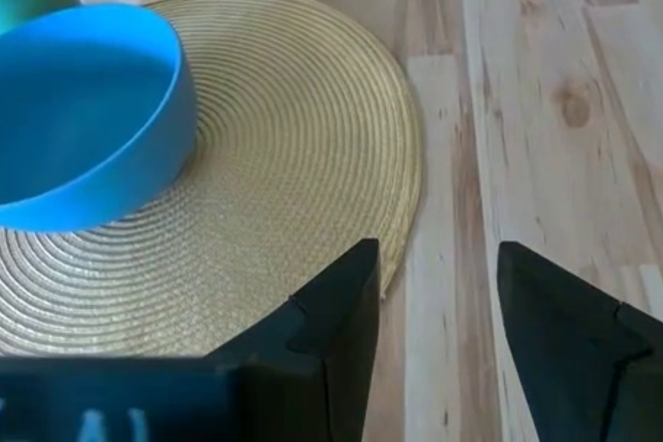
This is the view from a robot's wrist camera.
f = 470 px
In image terms, the vertical direction the bowl seen at (66, 104) must move to reach the round woven placemat seen at (153, 283) is down.
Keeping the gripper fixed, to line up with it the round woven placemat seen at (153, 283) would have to be pushed in this view to the right.
In image terms, to be aligned with the gripper, the bowl seen at (66, 104) must travel to the right.
